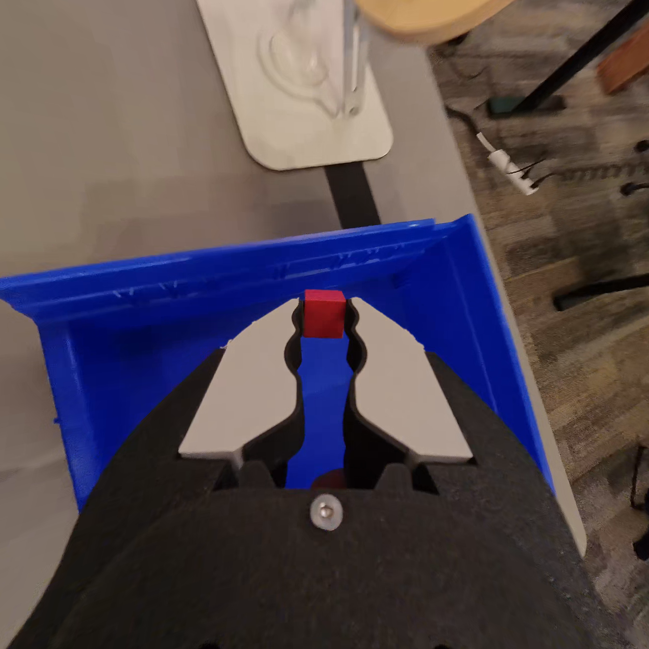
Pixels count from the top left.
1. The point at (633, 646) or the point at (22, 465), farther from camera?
The point at (633, 646)
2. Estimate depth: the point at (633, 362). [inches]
58.6 inches
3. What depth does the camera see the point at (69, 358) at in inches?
6.5 inches
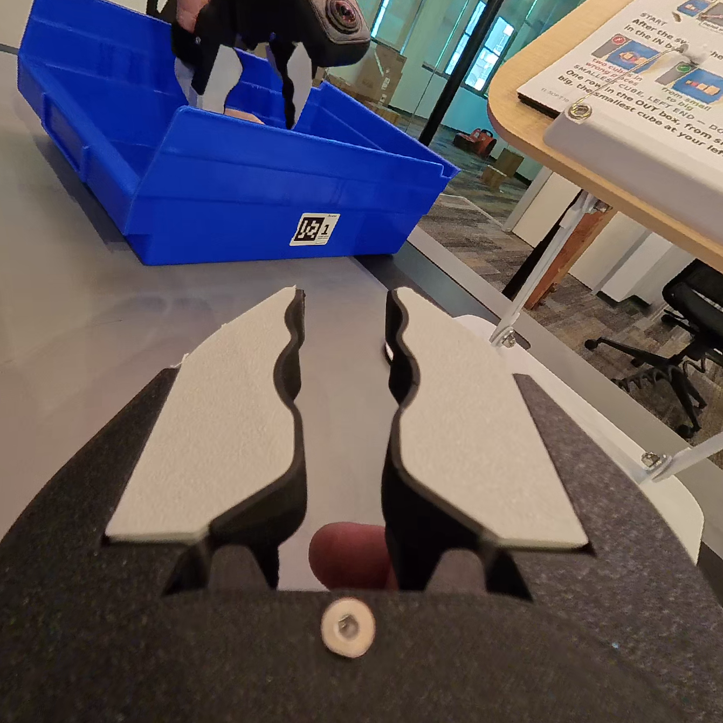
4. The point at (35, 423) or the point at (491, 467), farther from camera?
The point at (35, 423)
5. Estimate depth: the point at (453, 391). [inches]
3.5 inches
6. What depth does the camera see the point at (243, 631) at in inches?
2.0 inches
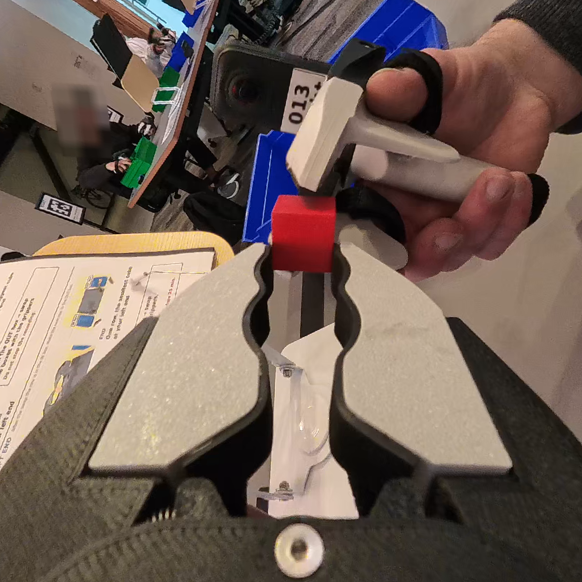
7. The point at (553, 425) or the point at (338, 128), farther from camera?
The point at (338, 128)
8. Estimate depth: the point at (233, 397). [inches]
2.9 inches
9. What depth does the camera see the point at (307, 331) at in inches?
20.5 inches
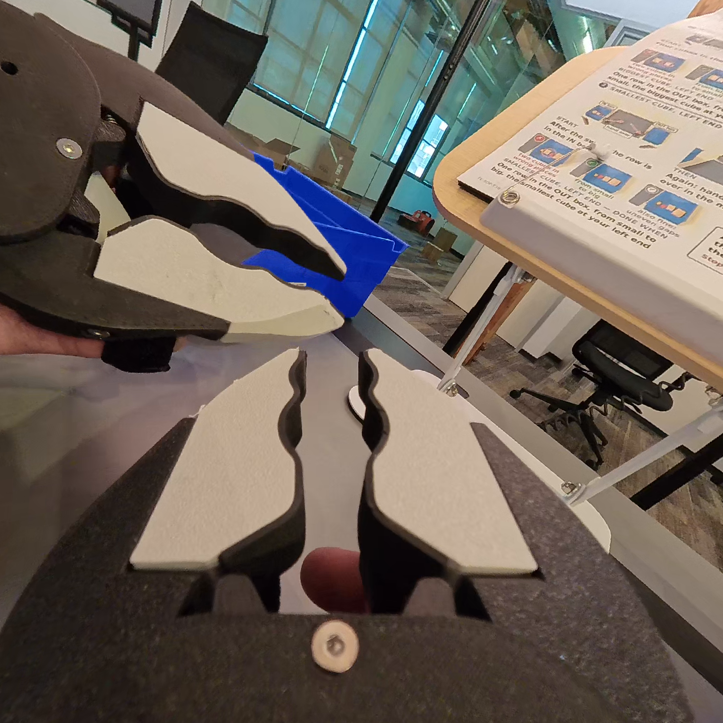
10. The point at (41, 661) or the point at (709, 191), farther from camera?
The point at (709, 191)
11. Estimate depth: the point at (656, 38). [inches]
13.9 inches
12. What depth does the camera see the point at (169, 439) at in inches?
3.2 inches
